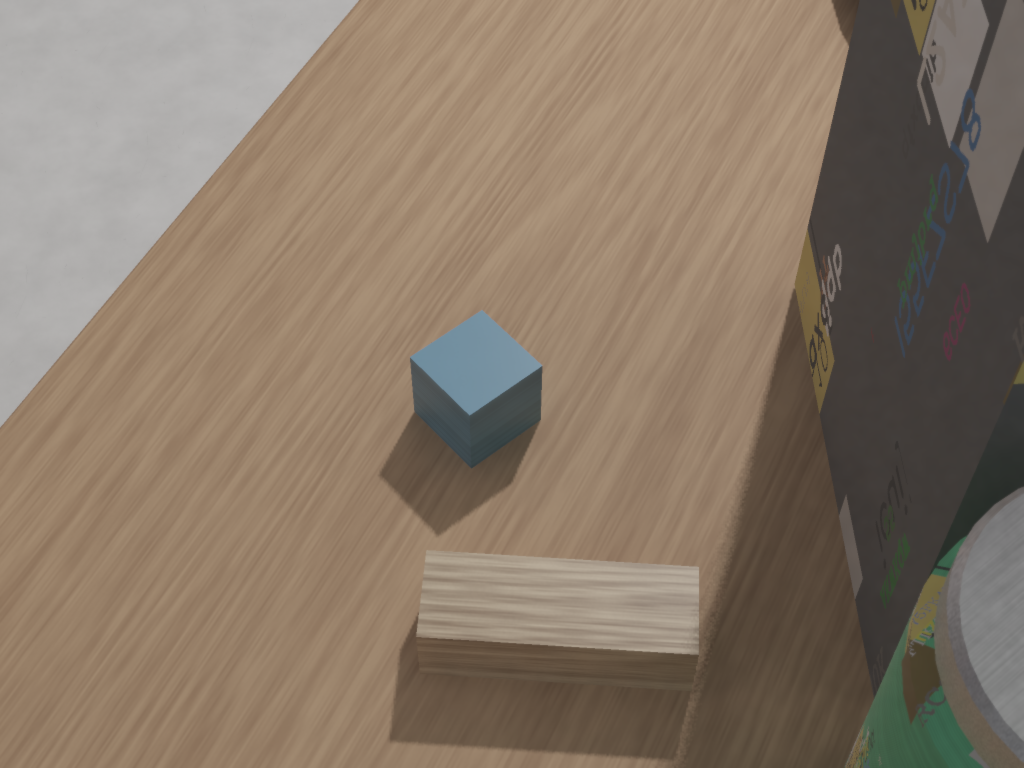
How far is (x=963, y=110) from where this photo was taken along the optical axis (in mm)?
345

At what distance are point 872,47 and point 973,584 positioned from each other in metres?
0.178

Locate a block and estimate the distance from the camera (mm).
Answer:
(559,620), 429 mm

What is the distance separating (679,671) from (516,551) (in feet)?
0.214

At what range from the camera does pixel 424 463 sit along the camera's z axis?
48.8 centimetres

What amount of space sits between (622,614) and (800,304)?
145 millimetres

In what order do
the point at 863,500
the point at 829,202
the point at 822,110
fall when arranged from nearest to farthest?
1. the point at 863,500
2. the point at 829,202
3. the point at 822,110

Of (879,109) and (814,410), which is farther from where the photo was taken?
(814,410)

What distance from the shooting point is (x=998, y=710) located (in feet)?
0.927

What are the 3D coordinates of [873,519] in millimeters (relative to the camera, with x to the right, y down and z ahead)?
(101, 38, 434)

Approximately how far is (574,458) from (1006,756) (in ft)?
0.730

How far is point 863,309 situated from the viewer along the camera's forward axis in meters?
0.438

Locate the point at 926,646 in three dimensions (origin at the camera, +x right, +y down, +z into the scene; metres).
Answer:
(0.083, 0.052, 0.309)

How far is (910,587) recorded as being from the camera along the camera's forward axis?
39.8 centimetres

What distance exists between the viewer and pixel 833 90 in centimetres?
58.9

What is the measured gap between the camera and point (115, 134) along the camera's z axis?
162.4cm

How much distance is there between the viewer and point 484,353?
47.7 centimetres

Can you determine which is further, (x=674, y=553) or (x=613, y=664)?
(x=674, y=553)
